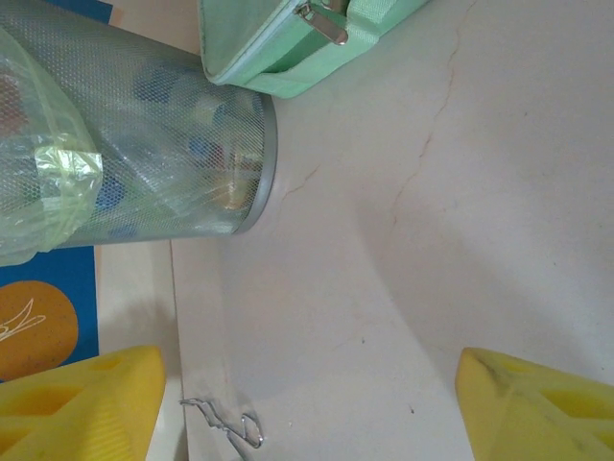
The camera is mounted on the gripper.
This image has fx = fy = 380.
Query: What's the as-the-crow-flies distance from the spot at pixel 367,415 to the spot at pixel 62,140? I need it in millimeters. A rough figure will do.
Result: 326 mm
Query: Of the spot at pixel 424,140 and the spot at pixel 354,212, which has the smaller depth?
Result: The spot at pixel 424,140
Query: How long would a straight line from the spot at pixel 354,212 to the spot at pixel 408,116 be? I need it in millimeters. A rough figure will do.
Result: 90 mm
